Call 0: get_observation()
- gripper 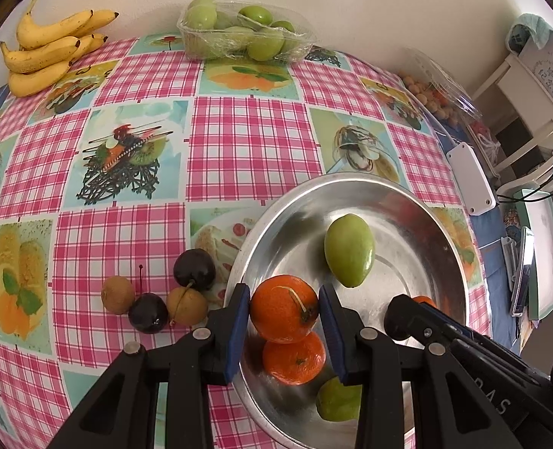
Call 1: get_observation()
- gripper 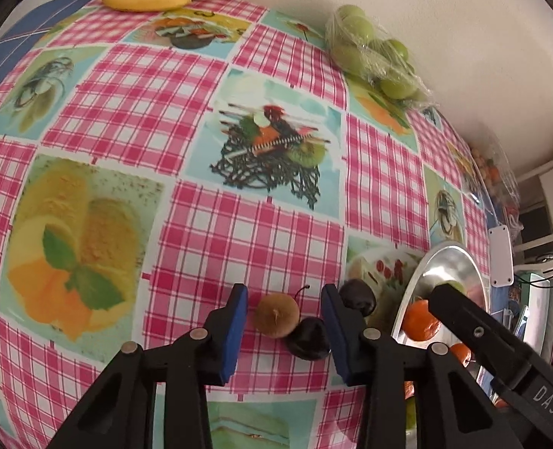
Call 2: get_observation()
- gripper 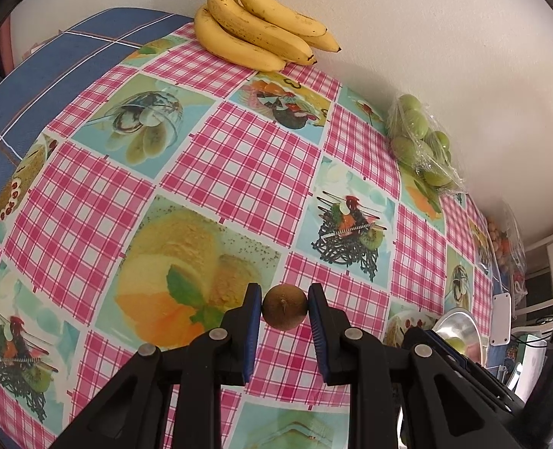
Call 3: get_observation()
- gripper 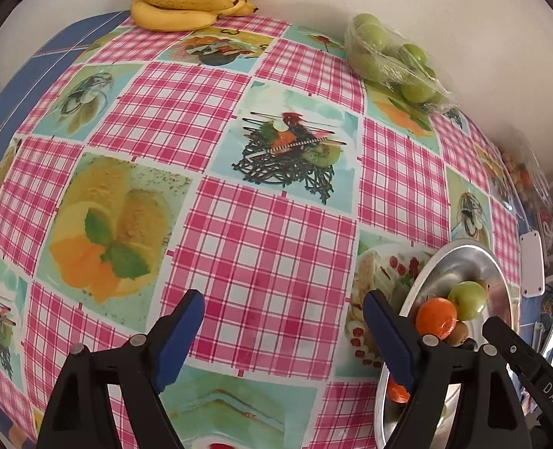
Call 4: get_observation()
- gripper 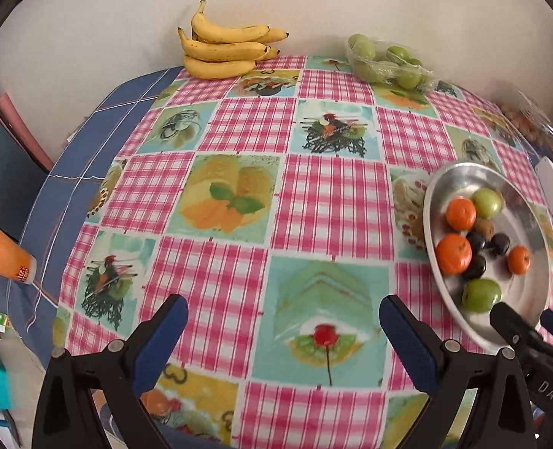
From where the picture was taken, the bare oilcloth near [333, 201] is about 24 centimeters away.
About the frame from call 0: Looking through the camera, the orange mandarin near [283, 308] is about 11 centimeters away.
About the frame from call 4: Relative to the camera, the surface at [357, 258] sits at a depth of 21 centimeters.
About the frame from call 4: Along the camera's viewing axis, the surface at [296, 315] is 19 centimeters out.
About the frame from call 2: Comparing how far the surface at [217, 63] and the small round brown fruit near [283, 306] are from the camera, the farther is the surface at [217, 63].
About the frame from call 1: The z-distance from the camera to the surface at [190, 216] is 13 centimeters.
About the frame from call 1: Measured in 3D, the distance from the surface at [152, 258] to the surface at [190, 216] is 3 centimeters.
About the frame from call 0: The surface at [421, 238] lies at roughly 21 centimeters from the camera.
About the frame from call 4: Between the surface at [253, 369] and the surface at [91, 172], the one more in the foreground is the surface at [253, 369].
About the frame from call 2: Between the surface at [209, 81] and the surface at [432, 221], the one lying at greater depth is the surface at [432, 221].
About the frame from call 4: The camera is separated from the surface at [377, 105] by 31 centimeters.
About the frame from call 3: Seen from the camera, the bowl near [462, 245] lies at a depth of 16 centimeters.
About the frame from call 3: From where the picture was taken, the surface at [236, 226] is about 16 centimeters away.
